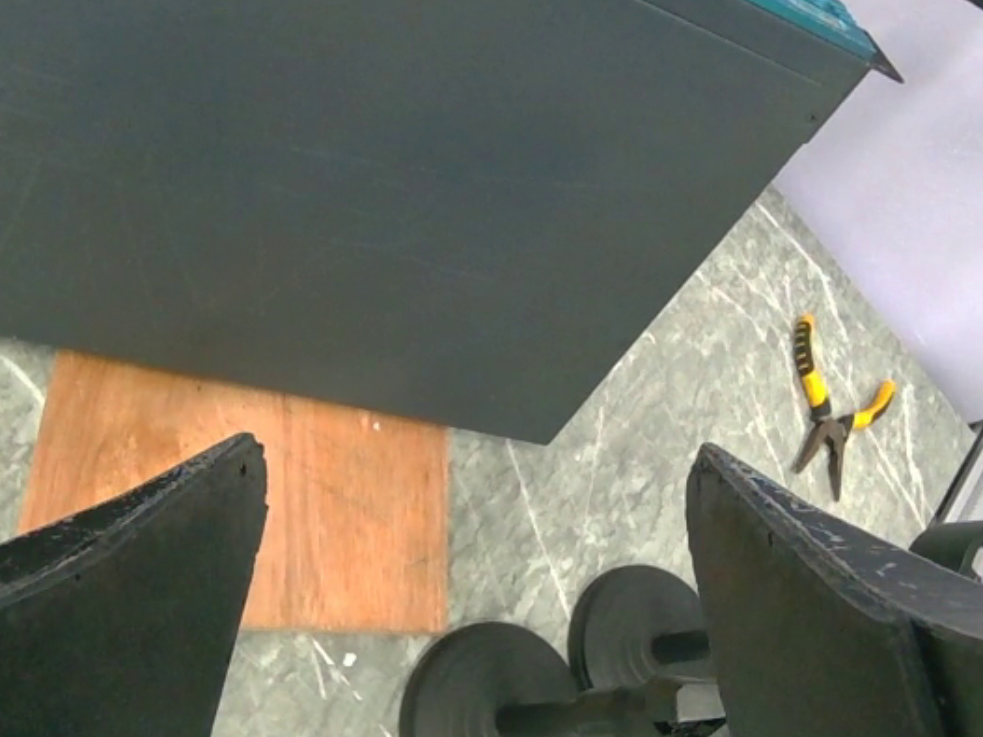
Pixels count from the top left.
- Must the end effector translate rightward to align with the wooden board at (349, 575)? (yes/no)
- No.
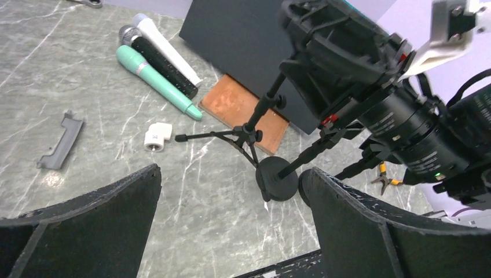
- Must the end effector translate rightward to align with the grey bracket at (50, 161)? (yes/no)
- No.
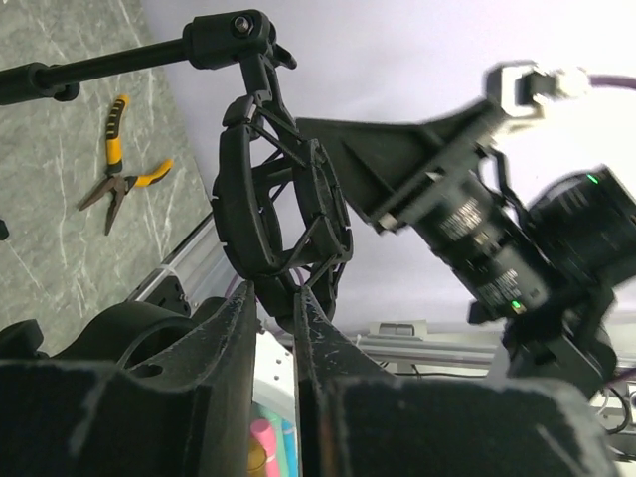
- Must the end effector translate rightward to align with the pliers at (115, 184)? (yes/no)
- No.
